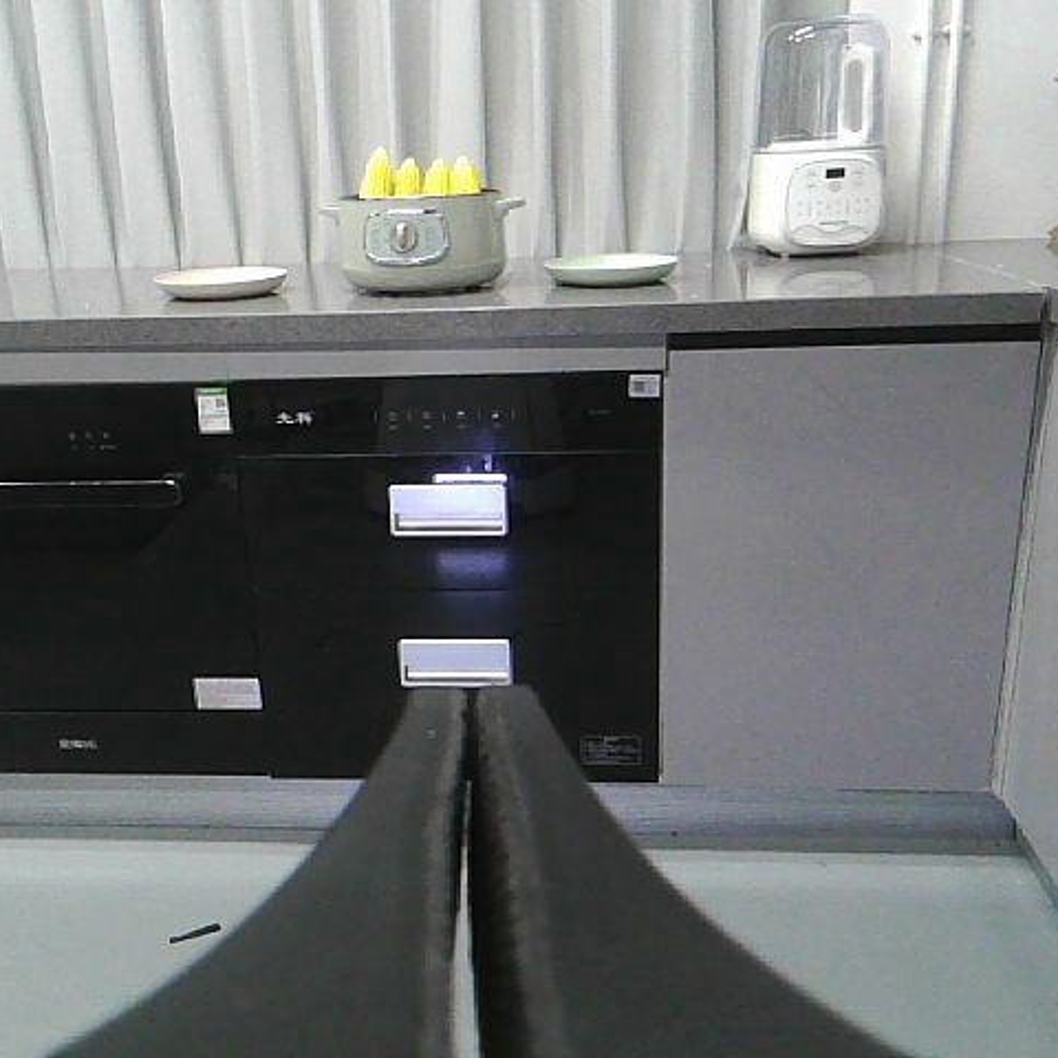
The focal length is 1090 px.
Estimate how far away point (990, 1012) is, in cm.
129.8
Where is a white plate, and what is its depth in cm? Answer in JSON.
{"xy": [245, 281], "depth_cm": 157.7}
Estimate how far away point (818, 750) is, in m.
1.583
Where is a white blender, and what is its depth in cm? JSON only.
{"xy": [818, 155], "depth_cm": 170.6}
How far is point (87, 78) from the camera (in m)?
2.001
